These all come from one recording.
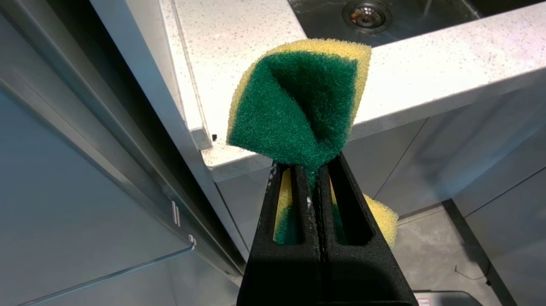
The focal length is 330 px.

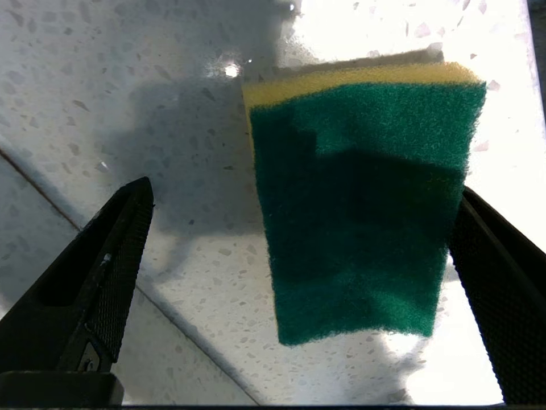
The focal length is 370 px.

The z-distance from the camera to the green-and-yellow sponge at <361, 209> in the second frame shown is 0.113 meters.
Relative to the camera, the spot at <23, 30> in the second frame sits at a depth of 0.092 meters.
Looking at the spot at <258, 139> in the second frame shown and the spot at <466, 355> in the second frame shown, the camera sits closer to the spot at <258, 139> in the second frame shown.
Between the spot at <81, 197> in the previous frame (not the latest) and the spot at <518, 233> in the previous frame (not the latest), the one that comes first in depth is the spot at <81, 197> in the previous frame (not the latest).
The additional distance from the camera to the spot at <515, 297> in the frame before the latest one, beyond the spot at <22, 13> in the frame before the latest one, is 0.804 meters.
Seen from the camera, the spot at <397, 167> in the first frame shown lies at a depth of 0.621 meters.
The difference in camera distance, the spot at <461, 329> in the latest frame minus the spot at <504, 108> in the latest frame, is 0.053 meters.
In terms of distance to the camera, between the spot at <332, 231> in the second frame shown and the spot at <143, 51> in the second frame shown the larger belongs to the spot at <332, 231> in the second frame shown.
